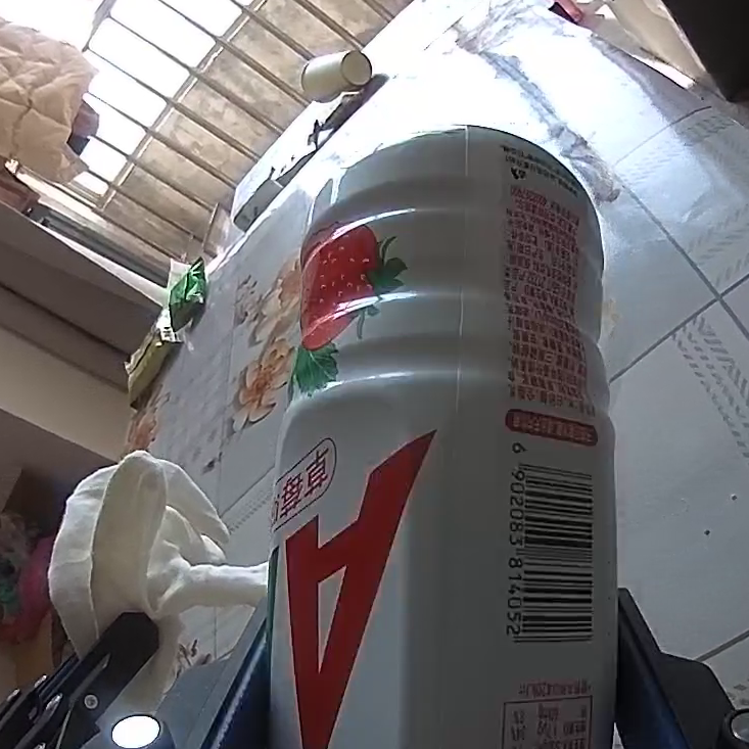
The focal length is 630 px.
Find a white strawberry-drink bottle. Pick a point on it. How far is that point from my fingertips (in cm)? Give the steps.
Where the fingertips would meet: at (447, 629), depth ~ 12.9 cm
White strawberry-drink bottle: at (443, 629), depth ~ 8.1 cm
Ahead = object depth - fingertip depth = 8.1 - 12.9 = -4.8 cm
Right of the fingertips ~ -0.1 cm
Down from the fingertips ~ -1.4 cm
Distance = sqrt(ahead**2 + right**2 + down**2) = sqrt((-4.8)**2 + (-0.1)**2 + (-1.4)**2) = 5.0 cm
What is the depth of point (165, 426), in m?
0.510
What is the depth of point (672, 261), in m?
0.191
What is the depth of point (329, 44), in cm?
183.3
